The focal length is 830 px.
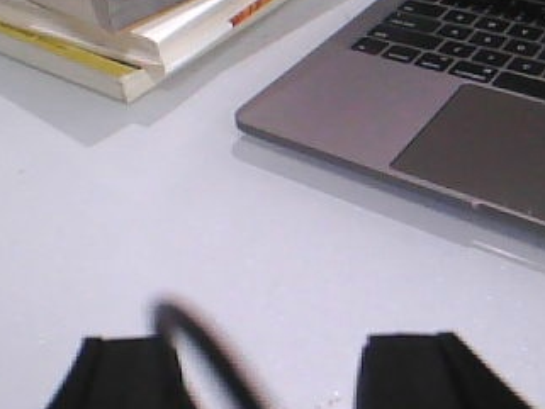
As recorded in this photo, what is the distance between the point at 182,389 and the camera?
107 mm

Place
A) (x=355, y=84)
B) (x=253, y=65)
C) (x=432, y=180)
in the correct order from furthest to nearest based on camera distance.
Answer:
1. (x=253, y=65)
2. (x=355, y=84)
3. (x=432, y=180)

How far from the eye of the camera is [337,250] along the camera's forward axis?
34.1cm

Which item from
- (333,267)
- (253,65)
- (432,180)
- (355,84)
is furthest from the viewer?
(253,65)

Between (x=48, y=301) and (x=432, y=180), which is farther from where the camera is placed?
(x=432, y=180)

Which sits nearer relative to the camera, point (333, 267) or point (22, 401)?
point (22, 401)

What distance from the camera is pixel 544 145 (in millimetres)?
380

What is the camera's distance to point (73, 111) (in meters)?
0.429

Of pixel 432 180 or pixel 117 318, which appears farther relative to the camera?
pixel 432 180

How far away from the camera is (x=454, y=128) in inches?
15.40

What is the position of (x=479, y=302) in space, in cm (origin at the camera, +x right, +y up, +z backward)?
(7.7, -3.7, -31.7)

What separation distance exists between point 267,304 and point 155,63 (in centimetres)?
16.3

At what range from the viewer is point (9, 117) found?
426 mm

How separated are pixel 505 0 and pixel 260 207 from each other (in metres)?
0.230

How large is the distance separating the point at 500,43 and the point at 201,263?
0.223m

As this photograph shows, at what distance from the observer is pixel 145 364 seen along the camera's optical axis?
10.4 centimetres

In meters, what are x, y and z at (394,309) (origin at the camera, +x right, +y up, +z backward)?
(0.046, -0.039, -0.316)

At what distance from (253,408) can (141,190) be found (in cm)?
13.0

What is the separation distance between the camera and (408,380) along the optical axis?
10.3 cm

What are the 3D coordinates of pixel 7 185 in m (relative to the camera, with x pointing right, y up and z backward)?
(-0.121, 0.009, -0.381)

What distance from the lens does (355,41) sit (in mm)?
461

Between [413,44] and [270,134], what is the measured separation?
112mm

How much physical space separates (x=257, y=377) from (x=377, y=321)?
51 millimetres
